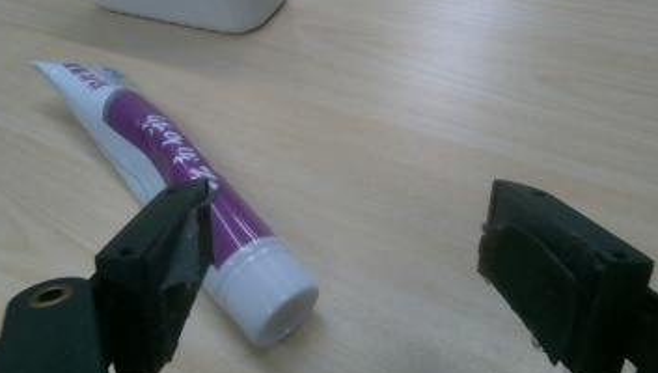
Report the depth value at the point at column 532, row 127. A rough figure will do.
8 inches from the camera.
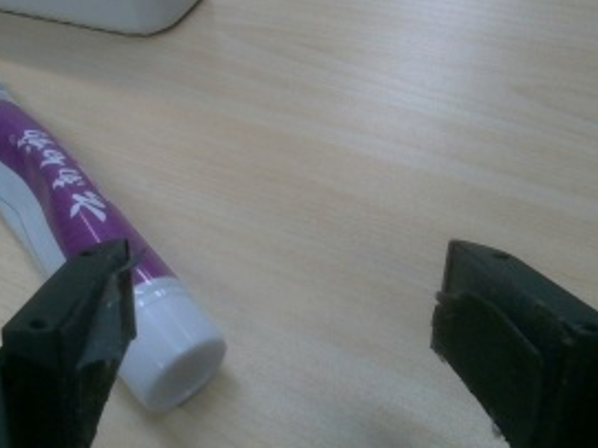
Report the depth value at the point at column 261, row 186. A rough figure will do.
7 inches from the camera.
